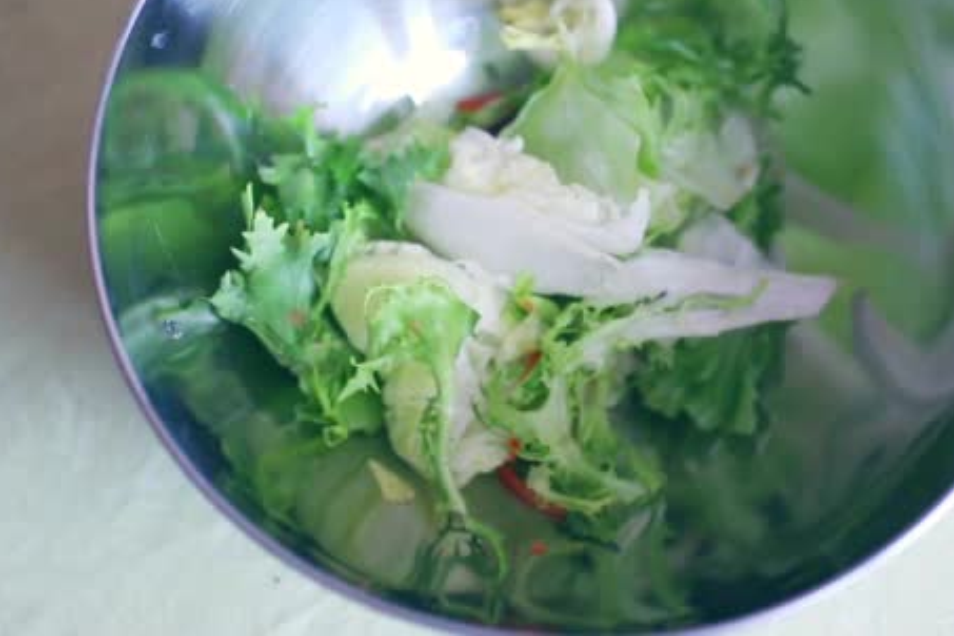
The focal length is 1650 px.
How far into the scene is the green lettuce leaf at column 432, row 426, counting from the camera? Give it in millimeters. Just the number.

377

Under 200 millimetres from the camera, the spot at pixel column 856, row 110? Write 1 for yes and 0 for no.

0

From the camera, how far is the spot at pixel column 527, row 222? Give it in millimeters. Just the number.

407

Roughly how far is the spot at pixel column 527, row 222 from the green lettuce leaf at column 432, row 426 in the actual scene? Give it in millimeters. Just the number.

60

